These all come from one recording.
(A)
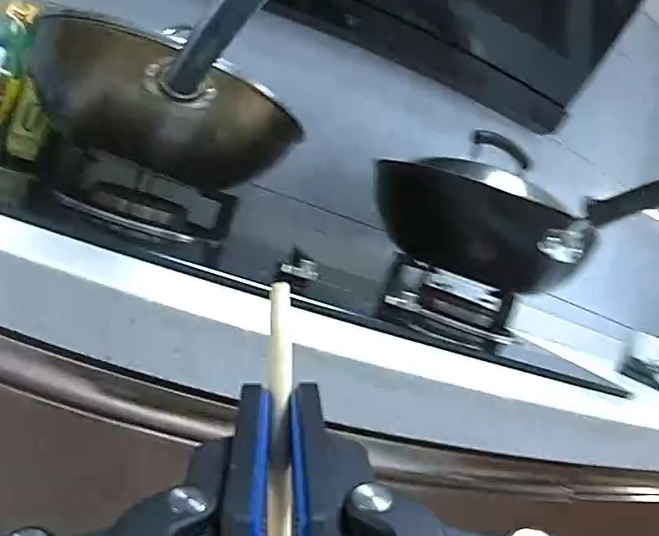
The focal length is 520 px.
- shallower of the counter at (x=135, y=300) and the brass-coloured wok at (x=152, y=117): the counter
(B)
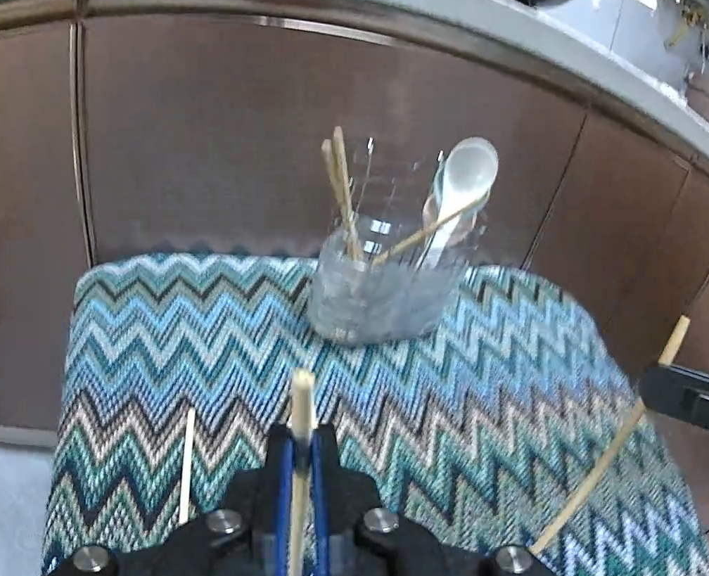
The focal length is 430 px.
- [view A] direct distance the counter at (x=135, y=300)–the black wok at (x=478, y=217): 399 millimetres
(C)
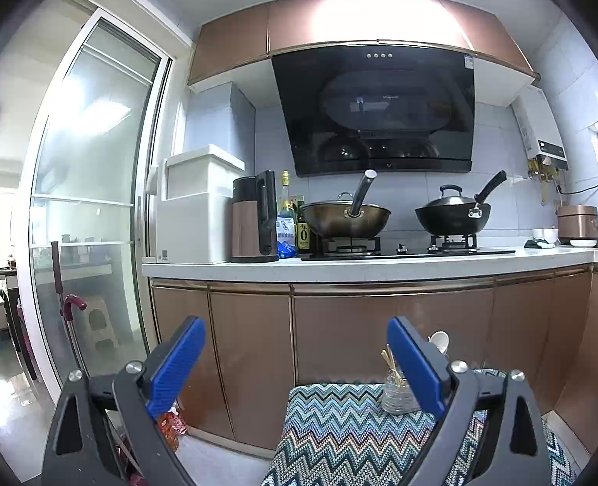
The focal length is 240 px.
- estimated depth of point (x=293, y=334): 600 millimetres
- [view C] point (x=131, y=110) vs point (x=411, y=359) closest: point (x=411, y=359)
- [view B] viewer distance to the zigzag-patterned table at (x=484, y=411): 368 millimetres
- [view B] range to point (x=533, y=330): 475 millimetres
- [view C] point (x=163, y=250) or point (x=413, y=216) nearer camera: point (x=163, y=250)
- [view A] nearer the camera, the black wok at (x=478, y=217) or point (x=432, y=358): point (x=432, y=358)
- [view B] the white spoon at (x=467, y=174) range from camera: 347 millimetres
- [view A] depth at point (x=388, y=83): 861 millimetres
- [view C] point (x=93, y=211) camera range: 653 millimetres
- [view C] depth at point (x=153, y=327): 817 millimetres
